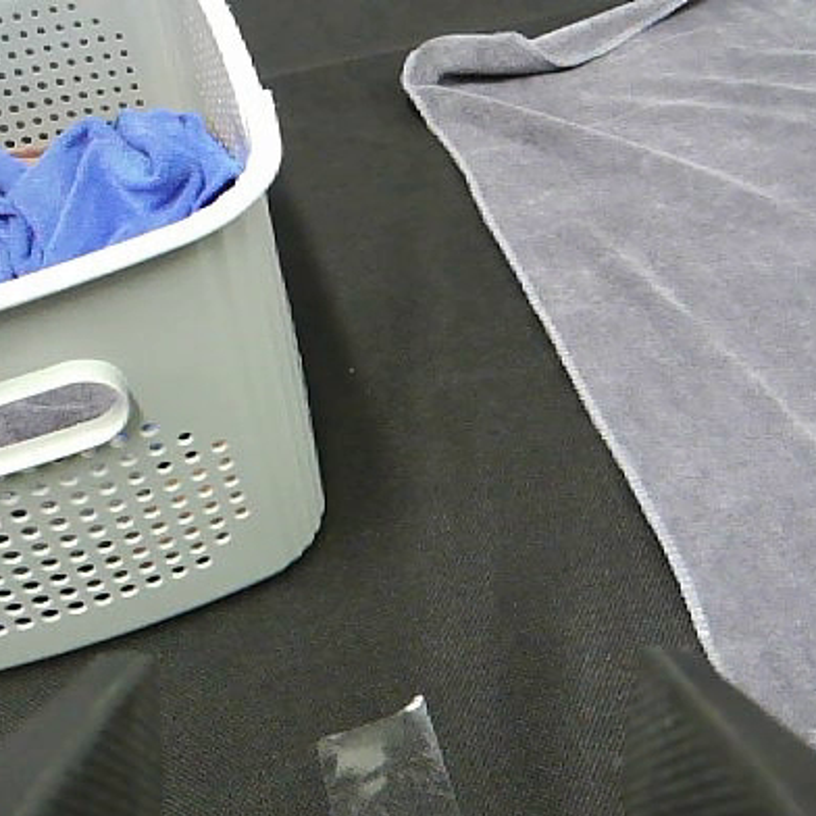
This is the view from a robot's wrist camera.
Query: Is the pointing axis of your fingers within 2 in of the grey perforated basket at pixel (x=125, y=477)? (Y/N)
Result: N
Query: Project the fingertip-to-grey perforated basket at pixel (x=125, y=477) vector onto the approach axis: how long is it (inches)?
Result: 9.1 in
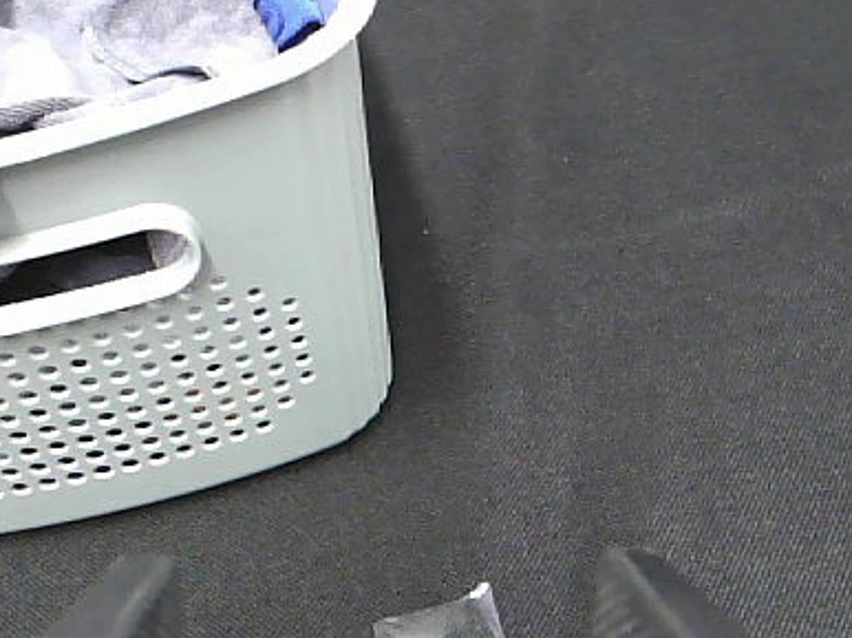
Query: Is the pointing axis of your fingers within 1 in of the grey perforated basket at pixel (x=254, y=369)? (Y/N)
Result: N
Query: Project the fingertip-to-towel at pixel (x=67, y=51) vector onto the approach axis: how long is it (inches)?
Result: 16.8 in
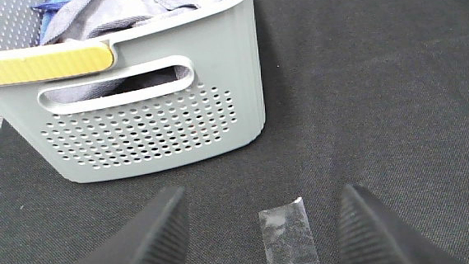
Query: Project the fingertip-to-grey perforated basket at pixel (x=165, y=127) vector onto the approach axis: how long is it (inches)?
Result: 9.6 in
